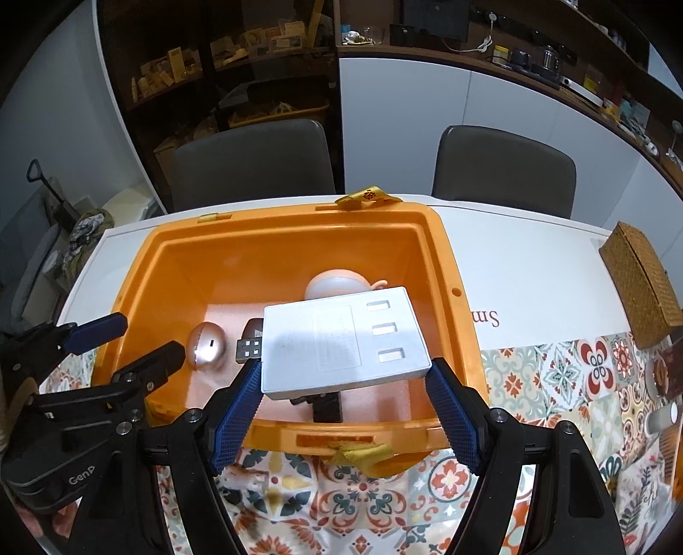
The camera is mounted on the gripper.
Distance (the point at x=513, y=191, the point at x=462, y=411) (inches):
21.2
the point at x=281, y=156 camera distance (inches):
18.6
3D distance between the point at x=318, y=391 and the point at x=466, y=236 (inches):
15.2
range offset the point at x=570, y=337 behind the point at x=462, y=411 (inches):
8.3
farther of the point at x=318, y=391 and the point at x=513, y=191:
point at x=513, y=191
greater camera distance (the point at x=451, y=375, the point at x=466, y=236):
point at x=466, y=236
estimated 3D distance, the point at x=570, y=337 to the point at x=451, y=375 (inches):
14.0
